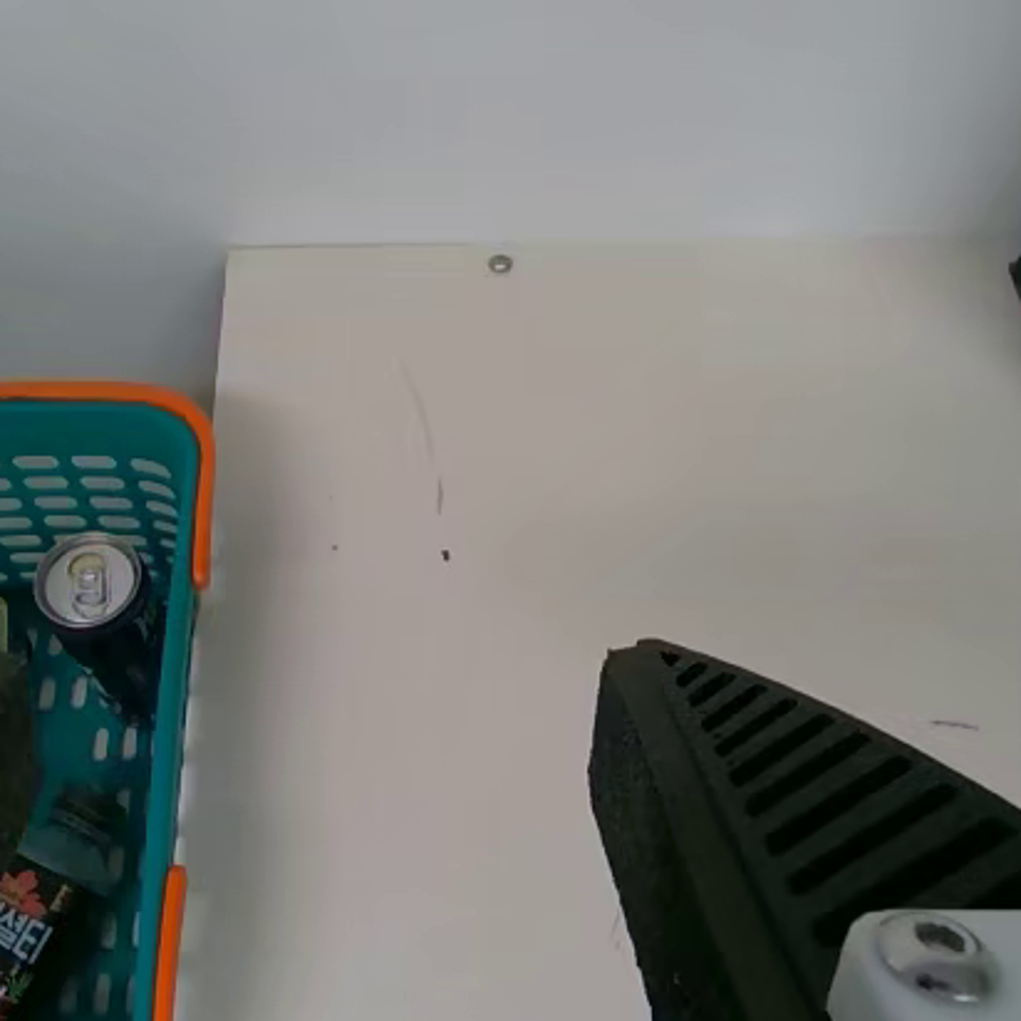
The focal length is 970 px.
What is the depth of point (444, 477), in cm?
52.6
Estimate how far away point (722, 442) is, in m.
0.531
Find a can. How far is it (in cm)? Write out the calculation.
Pixel: (95, 588)
Edges: (70, 655), (155, 599)
Size in the image = √((155 − 70)² + (655 − 599)²) = 102 px
Real size ≈ 5.4 cm
Distance from the camera = focal length × real size / size in the image = 970 × 5.4 / 102 = 51.4 cm
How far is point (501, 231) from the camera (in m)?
0.598
